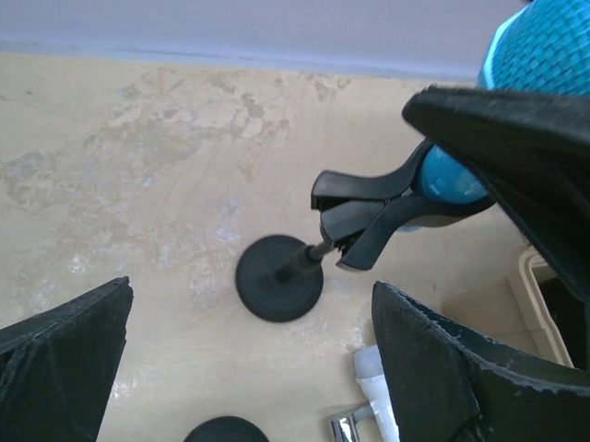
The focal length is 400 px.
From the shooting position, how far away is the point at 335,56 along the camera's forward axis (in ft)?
2.214

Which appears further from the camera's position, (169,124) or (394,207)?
(169,124)

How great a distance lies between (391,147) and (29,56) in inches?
21.72

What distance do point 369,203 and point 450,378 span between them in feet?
0.434

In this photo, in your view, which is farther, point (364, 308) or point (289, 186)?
point (289, 186)

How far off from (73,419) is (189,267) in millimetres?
389

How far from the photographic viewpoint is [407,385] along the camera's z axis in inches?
4.31

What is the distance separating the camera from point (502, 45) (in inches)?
4.13

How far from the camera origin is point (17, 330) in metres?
0.090

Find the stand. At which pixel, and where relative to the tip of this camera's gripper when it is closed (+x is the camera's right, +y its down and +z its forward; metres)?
(279, 277), offset (-0.003, 0.045, 0.348)

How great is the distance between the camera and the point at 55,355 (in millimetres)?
90

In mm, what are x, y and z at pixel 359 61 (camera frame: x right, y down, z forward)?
(111, -275, 689)

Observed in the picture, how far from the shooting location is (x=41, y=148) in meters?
0.491

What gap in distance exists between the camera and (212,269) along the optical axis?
48.8 cm

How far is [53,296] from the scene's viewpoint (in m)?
0.428

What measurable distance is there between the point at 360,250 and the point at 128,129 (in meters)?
0.444

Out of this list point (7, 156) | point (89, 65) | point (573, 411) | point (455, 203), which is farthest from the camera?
point (89, 65)

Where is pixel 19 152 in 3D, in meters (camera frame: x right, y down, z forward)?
(-0.351, -0.088, 0.482)
